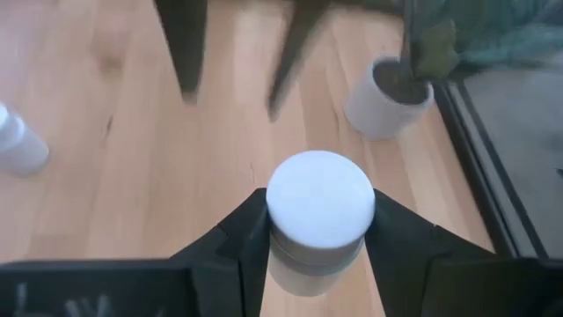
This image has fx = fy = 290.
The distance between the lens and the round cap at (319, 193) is 9.3 cm.
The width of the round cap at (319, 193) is 3.3 cm.
